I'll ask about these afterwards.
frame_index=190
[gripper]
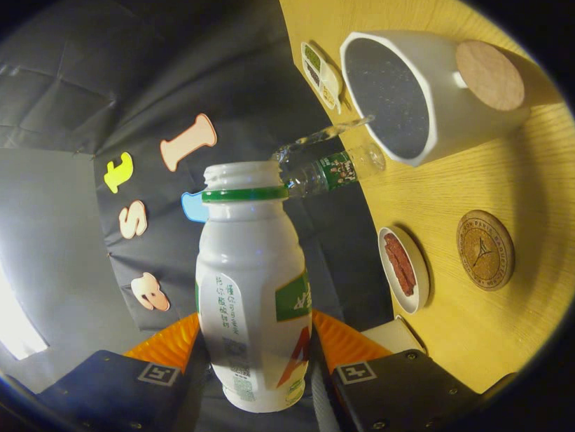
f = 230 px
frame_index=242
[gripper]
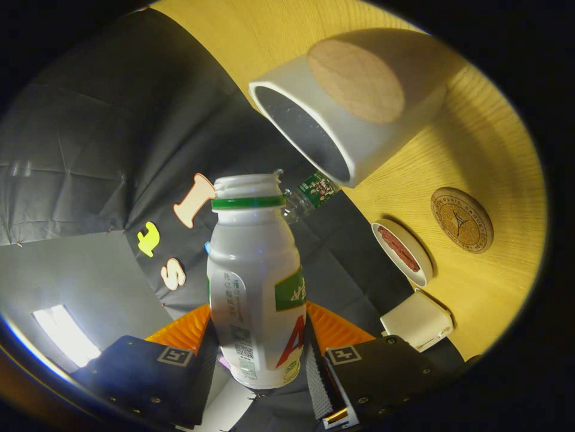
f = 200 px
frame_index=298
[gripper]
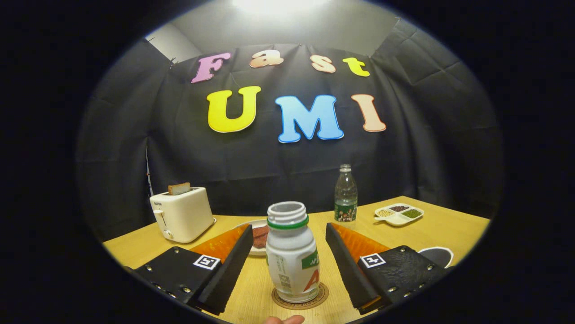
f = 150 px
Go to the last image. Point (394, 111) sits 711 millimeters from the camera.
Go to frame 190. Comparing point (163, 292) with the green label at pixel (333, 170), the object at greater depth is point (163, 292).
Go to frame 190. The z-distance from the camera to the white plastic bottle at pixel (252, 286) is 81 millimeters.
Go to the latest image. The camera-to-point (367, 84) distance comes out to 750 millimeters.
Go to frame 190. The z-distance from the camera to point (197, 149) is 813 millimeters.
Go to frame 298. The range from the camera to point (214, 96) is 674 millimeters.
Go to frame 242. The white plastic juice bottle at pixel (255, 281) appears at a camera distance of 80 millimeters.
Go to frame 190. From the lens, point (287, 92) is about 721 millimeters away.
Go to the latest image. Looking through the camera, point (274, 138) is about 706 millimeters away.
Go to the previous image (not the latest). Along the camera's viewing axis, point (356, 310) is 684 millimeters out.
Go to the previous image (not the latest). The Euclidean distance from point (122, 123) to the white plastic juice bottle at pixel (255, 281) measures 887 millimeters.
